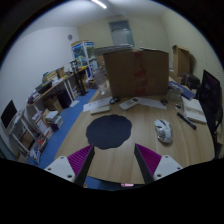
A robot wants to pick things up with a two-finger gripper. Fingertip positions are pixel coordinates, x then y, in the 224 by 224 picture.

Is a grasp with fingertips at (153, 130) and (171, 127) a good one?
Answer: Yes

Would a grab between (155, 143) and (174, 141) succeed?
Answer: No

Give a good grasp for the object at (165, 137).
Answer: [[154, 133], [173, 132]]

